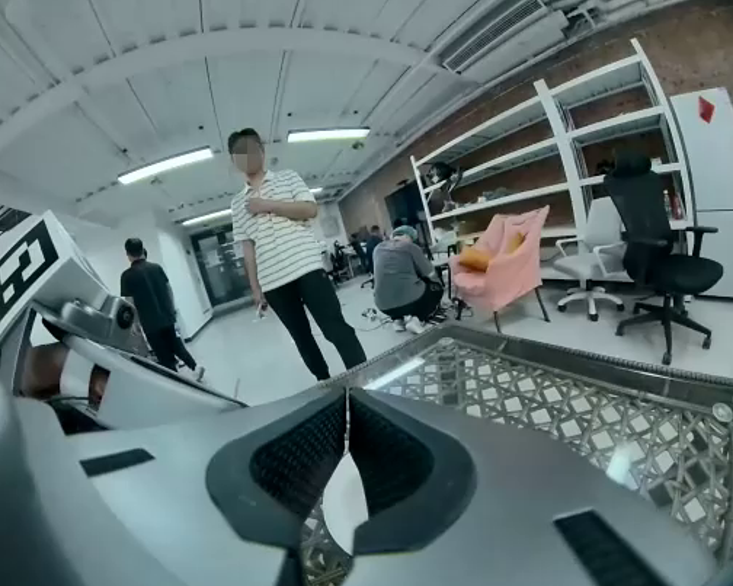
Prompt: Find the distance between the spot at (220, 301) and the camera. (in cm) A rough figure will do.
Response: 483

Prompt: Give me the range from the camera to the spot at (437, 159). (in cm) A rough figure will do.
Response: 285

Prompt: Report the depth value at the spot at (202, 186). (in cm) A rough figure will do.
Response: 333

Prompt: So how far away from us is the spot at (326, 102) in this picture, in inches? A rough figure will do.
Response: 91

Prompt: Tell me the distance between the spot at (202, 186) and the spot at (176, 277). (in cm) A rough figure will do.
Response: 194

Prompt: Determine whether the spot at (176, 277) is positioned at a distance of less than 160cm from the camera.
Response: No.

